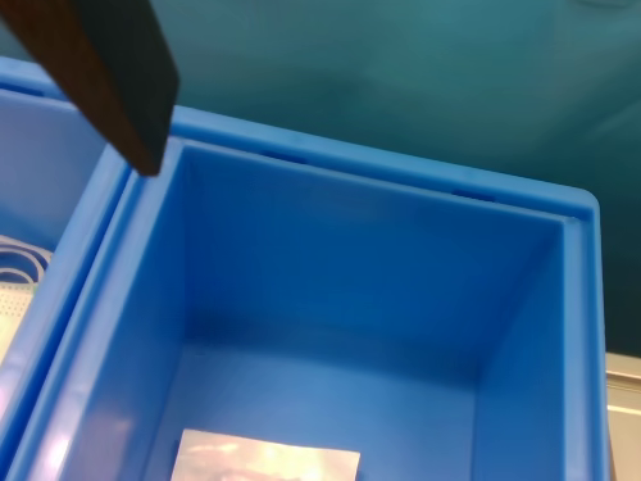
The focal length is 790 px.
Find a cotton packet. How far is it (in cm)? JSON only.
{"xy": [262, 457], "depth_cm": 32.8}
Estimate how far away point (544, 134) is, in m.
0.459
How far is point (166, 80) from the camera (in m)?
0.119
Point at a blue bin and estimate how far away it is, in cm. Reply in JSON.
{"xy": [539, 289], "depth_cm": 28.8}
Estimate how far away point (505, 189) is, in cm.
26.6
